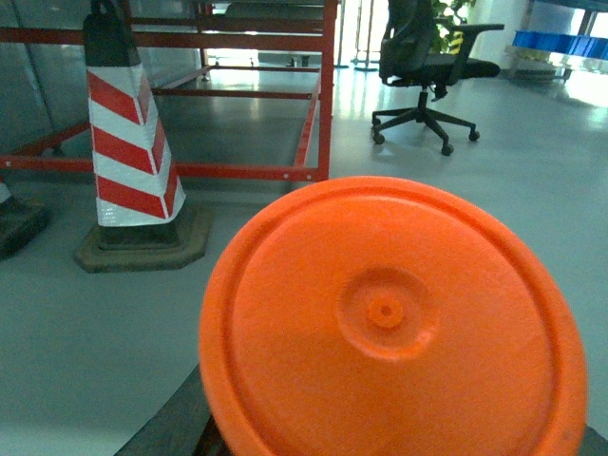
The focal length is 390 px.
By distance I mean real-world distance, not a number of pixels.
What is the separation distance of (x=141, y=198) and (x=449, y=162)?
1445mm

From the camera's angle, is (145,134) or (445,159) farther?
(445,159)

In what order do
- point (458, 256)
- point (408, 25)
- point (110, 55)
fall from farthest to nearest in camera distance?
point (408, 25)
point (110, 55)
point (458, 256)

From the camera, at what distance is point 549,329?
6.3 centimetres

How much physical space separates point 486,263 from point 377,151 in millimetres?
2018

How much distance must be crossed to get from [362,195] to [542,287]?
0.034m

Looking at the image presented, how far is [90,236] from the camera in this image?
46.17 inches

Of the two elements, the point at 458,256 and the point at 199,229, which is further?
the point at 199,229

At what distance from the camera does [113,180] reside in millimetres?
1036

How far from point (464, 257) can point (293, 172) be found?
131.2 cm

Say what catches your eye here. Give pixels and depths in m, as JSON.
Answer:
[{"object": "orange disc", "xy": [395, 319], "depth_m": 0.067}]

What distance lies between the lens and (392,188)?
0.221ft

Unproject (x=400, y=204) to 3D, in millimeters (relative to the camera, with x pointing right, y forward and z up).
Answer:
(16, 67, 6)

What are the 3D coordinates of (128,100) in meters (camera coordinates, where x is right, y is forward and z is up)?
(-0.458, 0.965, 0.345)

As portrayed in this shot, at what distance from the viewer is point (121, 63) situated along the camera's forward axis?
93.3 cm

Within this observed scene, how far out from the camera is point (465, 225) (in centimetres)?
6.6

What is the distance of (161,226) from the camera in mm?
1105

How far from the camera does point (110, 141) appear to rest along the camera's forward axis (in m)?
0.997
